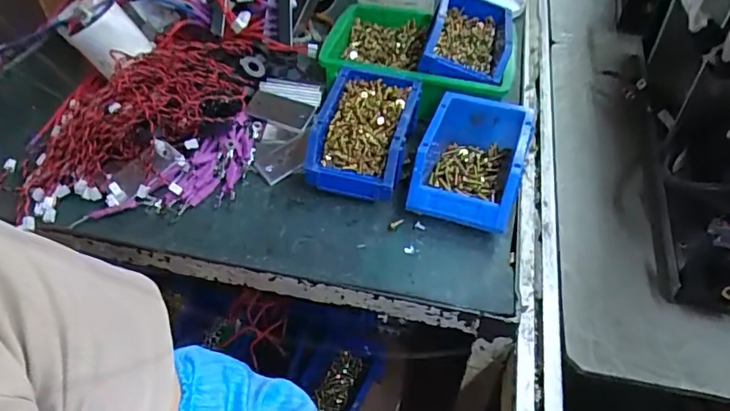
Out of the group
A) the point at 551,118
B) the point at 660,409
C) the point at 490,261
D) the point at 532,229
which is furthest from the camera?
the point at 551,118

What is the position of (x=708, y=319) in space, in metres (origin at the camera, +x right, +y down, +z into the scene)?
(0.338, 0.112, 0.511)

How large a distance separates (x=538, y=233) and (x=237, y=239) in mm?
338

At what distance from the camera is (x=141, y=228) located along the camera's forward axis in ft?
1.850

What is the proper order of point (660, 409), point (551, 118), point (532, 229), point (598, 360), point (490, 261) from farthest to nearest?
1. point (551, 118)
2. point (660, 409)
3. point (532, 229)
4. point (490, 261)
5. point (598, 360)

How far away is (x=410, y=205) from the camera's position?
0.558 metres

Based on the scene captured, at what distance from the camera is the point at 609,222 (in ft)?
1.981

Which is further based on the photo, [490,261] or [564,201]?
[564,201]

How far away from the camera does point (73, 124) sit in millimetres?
589

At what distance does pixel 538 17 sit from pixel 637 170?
0.548m

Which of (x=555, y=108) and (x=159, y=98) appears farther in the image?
(x=555, y=108)

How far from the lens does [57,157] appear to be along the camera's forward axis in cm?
58.6

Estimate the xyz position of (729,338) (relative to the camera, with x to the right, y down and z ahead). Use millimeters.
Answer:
(349, 127, 497)

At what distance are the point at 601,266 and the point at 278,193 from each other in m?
0.370

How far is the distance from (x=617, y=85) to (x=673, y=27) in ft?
0.335

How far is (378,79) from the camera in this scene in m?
0.647

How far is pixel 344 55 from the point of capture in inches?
28.16

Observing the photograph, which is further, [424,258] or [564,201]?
[564,201]

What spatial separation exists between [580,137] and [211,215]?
51.5 centimetres

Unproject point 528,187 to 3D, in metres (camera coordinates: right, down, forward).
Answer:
(0.206, -0.022, 0.654)

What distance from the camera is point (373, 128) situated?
0.608 meters

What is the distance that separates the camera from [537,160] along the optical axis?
0.698 meters

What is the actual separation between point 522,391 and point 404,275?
0.154 m
